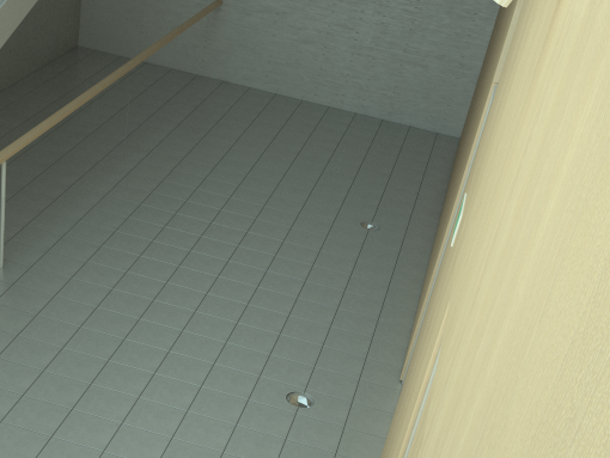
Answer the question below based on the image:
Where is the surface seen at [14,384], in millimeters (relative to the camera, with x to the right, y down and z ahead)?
(-1795, 929, 6174)

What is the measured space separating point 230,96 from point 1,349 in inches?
250

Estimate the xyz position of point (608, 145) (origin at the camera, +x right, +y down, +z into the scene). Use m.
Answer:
(0.33, -0.08, 1.20)

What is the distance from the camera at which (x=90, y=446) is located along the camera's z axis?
574 centimetres

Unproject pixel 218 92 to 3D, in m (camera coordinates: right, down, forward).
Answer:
(-1.02, -1.50, 12.41)

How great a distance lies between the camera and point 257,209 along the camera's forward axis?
9.48m

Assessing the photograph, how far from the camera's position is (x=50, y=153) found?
32.0ft

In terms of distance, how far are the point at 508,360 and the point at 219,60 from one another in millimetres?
11609

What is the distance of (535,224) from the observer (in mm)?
1679

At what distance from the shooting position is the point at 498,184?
2.91 m

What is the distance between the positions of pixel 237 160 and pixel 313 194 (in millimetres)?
929

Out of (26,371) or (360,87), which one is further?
(360,87)

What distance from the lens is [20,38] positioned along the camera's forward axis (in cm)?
1131

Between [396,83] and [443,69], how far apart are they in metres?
0.53

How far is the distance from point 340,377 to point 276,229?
239 cm

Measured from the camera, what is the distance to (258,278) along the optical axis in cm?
822

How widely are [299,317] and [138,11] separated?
6224 millimetres

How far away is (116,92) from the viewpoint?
11723 millimetres

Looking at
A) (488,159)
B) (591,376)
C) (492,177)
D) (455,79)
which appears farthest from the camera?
(455,79)

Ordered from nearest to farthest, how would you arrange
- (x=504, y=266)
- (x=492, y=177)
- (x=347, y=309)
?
(x=504, y=266) → (x=492, y=177) → (x=347, y=309)

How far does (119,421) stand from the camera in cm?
603

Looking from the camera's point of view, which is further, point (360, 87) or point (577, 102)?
point (360, 87)
